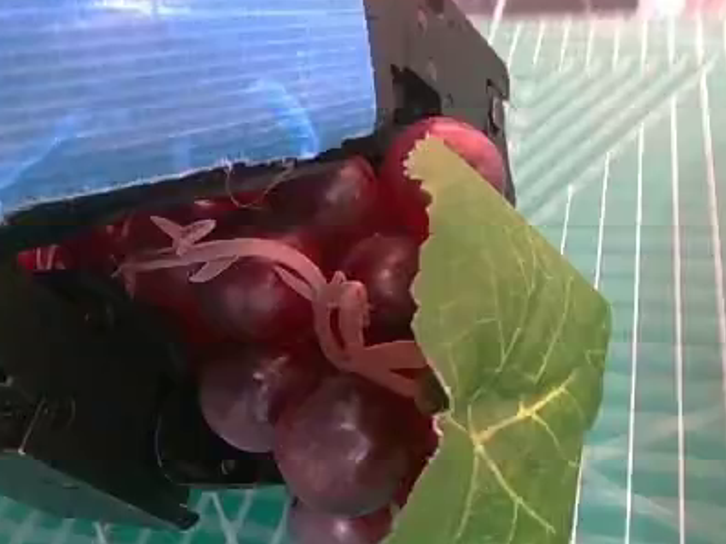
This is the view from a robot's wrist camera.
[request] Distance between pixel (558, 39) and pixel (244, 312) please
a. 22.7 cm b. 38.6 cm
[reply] a. 22.7 cm
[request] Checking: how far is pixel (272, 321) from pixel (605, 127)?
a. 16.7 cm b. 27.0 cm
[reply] a. 16.7 cm
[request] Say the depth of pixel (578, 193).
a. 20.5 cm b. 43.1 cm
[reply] a. 20.5 cm
